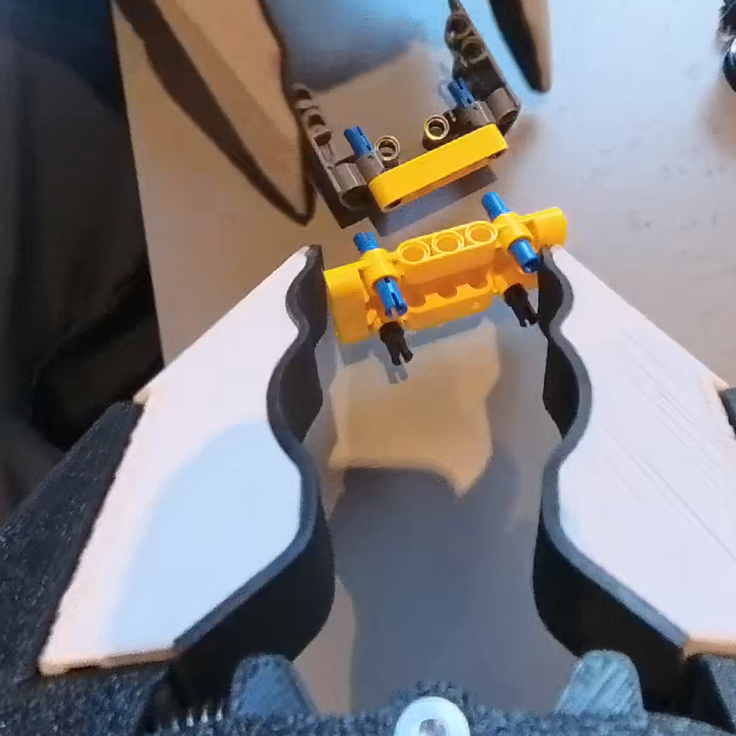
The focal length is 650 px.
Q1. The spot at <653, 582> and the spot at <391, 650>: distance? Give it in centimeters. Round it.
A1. About 10 cm

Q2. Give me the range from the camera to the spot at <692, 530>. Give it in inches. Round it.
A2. About 3 in

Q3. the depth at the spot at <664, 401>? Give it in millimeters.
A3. About 89 mm

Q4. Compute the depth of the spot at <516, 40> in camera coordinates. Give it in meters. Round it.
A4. About 0.17 m

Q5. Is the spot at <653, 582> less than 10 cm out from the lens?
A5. Yep

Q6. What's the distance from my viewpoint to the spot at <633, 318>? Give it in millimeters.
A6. About 106 mm

